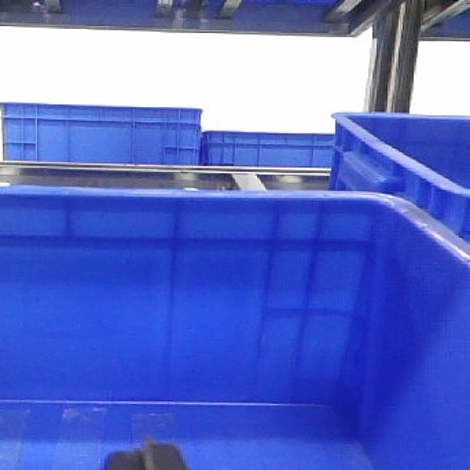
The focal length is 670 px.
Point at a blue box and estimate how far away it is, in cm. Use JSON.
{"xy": [57, 133], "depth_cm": 112.9}
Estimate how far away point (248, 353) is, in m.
0.45
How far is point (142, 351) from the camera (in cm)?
44.9
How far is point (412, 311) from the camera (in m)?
0.37
